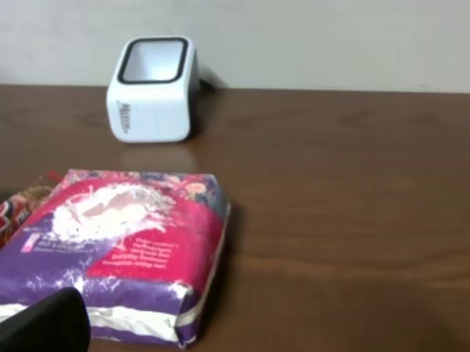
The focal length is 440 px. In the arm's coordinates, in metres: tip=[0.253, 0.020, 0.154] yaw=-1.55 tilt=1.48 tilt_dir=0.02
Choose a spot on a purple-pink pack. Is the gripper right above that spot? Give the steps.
Purple-pink pack: pixel (107, 253)
Where the gripper would land: below the image
Offset right in the image ≈ -0.118 m
Offset up in the image ≈ 0.135 m
Image right, in the arm's axes = (cos(yaw), sin(yaw)) = (cos(-1.55), sin(-1.55)) = (0.021, -1.000)
Image up, in the arm's axes = (-sin(yaw), cos(yaw)) = (1.000, 0.021)
Move = offset right × image right + offset up × image up = -0.118 × (0.021, -1.000) + 0.135 × (1.000, 0.021) = (0.133, 0.121) m
Target = tip + move = (0.253, 0.020) + (0.133, 0.121) = (0.386, 0.141) m
Length of the move = √(0.133² + 0.121²) = 0.180 m
Lined up (within 0.02 m)? 0.180 ≥ 0.02, so no
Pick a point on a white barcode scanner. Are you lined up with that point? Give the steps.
White barcode scanner: pixel (152, 87)
Where the gripper would land: below the image
Offset right in the image ≈ -0.161 m
Offset up in the image ≈ 0.380 m
Image right, in the arm's axes = (cos(yaw), sin(yaw)) = (cos(-1.55), sin(-1.55)) = (0.021, -1.000)
Image up, in the arm's axes = (-sin(yaw), cos(yaw)) = (1.000, 0.021)
Move = offset right × image right + offset up × image up = -0.161 × (0.021, -1.000) + 0.380 × (1.000, 0.021) = (0.377, 0.169) m
Target = tip + move = (0.253, 0.020) + (0.377, 0.169) = (0.630, 0.189) m
Length of the move = √(0.377² + 0.169²) = 0.413 m
Lined up (within 0.02 m)? 0.413 ≥ 0.02, so no
